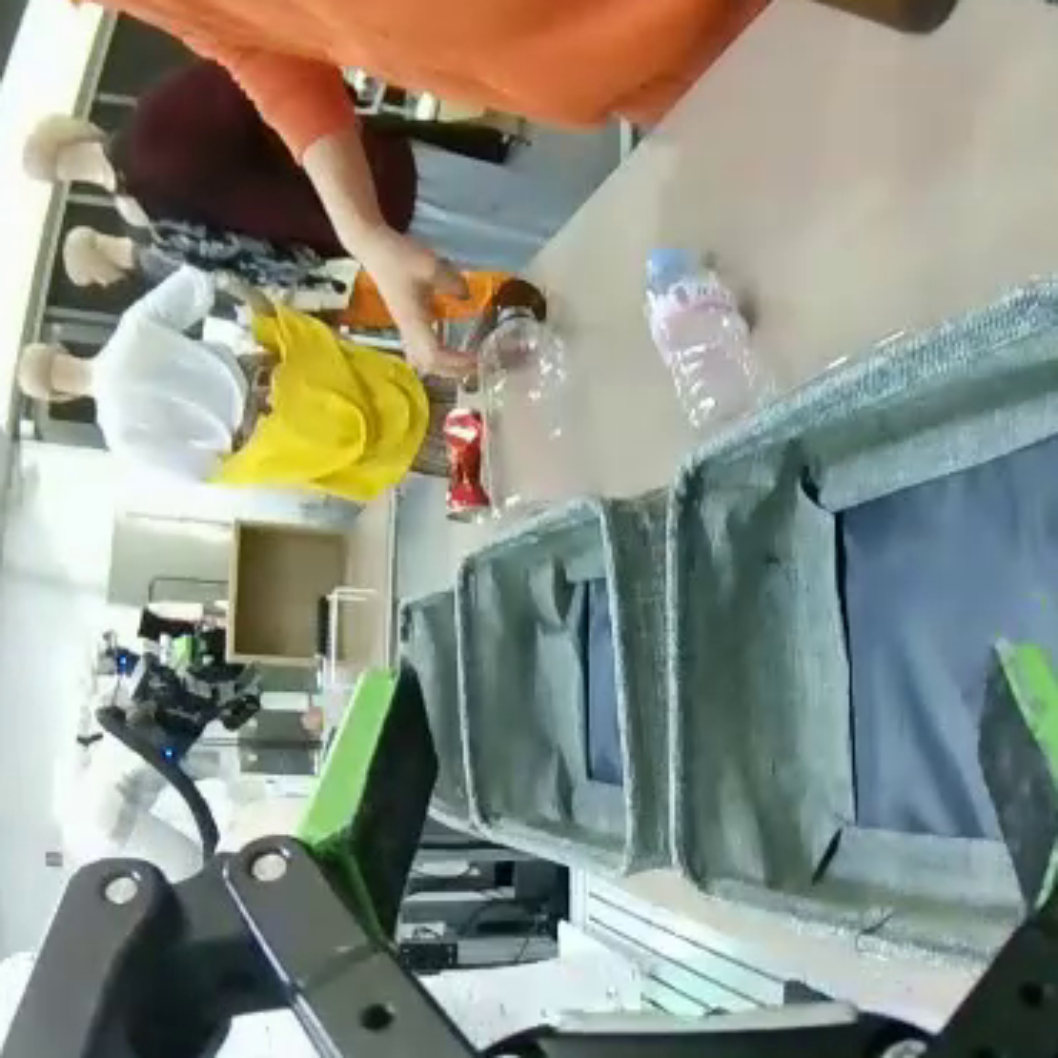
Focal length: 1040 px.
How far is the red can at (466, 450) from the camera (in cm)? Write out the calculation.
Real span ≈ 12.3 cm
Endpoints: (465, 407), (469, 515)
Span in the image = √((469 - 465)² + (515 - 407)²) = 108 px
Depth = focal length × real span / span in the image = 1040 × 12.3 / 108 = 118.4 cm
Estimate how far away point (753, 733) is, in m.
0.51
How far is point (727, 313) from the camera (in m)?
0.63
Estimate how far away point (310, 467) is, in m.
2.60
